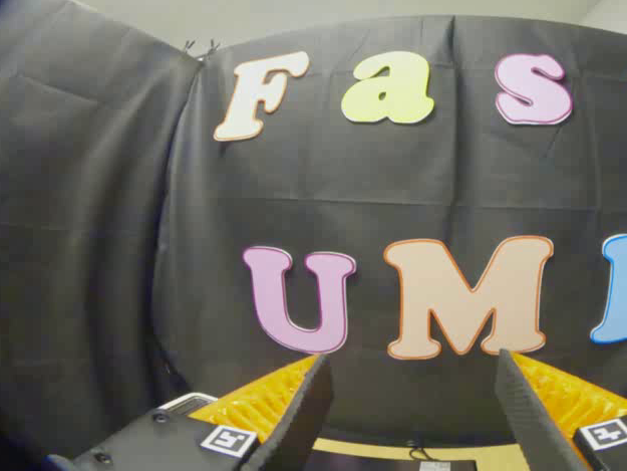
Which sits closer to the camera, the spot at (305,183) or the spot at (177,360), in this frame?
The spot at (305,183) is closest.
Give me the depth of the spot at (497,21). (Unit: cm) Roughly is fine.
Depth: 64 cm.
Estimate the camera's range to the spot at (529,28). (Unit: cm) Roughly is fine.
Approximately 60 cm.
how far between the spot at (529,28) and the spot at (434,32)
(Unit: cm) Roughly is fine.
~28 cm
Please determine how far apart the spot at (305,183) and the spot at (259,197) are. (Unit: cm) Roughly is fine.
It comes to 14 cm.
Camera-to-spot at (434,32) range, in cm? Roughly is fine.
Its depth is about 71 cm.
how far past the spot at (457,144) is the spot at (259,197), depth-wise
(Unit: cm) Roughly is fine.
Roughly 20 cm farther from the camera.
